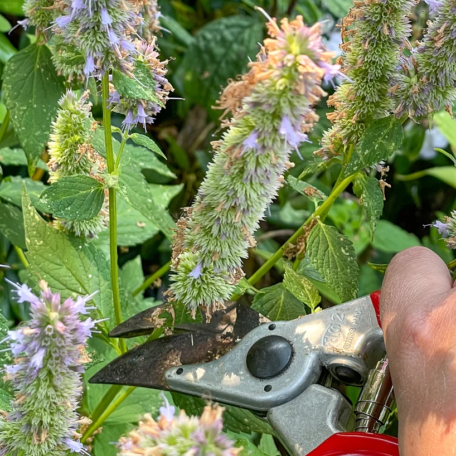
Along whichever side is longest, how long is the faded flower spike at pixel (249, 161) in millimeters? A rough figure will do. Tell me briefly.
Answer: 91 millimetres end to end.
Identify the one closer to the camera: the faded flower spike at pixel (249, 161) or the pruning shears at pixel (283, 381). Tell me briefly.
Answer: Going with the faded flower spike.
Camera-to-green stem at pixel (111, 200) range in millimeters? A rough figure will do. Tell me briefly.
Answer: Close to 442 millimetres.
